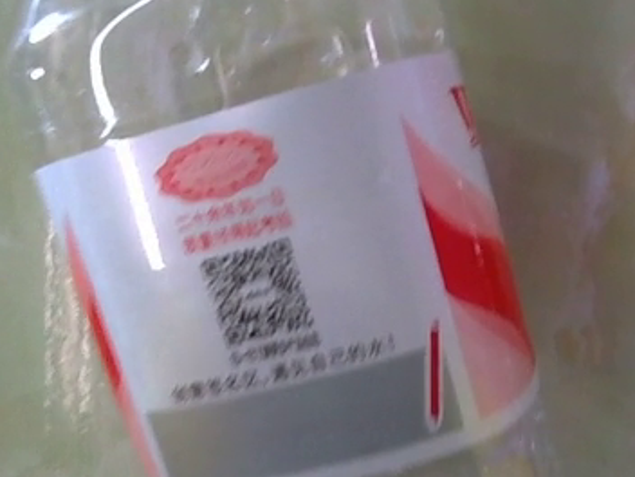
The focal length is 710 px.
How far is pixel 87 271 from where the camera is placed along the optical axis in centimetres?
8.9

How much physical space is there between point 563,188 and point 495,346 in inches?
2.41

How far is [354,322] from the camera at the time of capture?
83mm

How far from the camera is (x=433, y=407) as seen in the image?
3.31 inches

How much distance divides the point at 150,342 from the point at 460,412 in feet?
0.128

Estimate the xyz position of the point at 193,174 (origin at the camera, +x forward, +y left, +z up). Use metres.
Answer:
(0.083, 0.014, 0.007)

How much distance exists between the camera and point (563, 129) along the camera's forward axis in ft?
0.441

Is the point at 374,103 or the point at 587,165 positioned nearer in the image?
the point at 374,103

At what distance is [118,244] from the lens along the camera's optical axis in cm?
8.6

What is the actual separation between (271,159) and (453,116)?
22 mm

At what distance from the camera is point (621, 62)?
0.131 m

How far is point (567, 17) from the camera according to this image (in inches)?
5.14

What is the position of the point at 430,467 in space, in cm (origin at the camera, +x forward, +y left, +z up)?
(8.6, -1.4, -2.8)

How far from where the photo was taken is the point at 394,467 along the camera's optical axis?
0.086m

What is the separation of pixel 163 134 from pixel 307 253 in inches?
0.86

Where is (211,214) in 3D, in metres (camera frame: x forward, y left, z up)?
(0.084, 0.012, 0.003)

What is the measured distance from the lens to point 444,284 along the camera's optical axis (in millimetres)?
83

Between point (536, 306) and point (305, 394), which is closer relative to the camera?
point (305, 394)

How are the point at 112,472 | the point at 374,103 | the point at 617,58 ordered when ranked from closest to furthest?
the point at 374,103 < the point at 617,58 < the point at 112,472

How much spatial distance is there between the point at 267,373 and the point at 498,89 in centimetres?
7.8

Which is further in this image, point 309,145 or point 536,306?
point 536,306

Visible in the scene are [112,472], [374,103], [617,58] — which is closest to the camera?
[374,103]

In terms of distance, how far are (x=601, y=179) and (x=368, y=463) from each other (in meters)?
0.080
